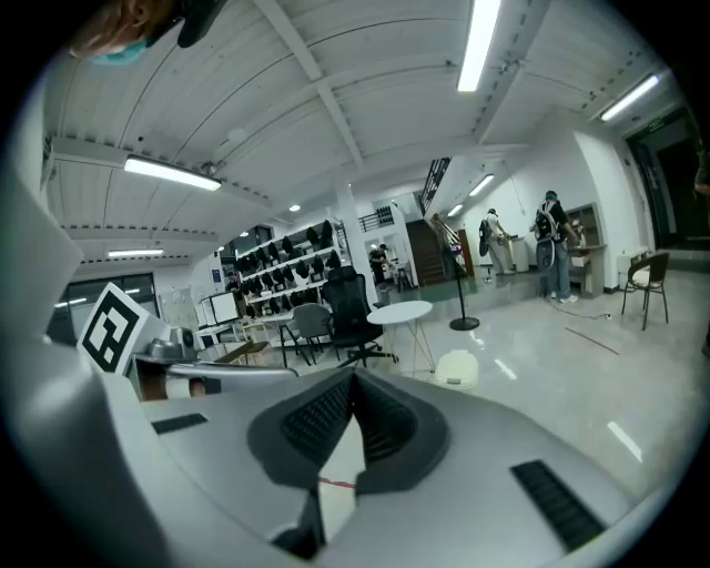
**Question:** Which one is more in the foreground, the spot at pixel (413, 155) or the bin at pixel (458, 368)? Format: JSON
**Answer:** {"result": "bin at pixel (458, 368)"}

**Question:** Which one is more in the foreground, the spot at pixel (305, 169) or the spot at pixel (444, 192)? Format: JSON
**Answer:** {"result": "spot at pixel (305, 169)"}

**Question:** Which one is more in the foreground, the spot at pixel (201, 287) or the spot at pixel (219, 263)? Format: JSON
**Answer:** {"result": "spot at pixel (201, 287)"}

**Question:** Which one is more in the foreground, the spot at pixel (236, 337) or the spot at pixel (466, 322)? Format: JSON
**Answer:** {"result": "spot at pixel (466, 322)"}

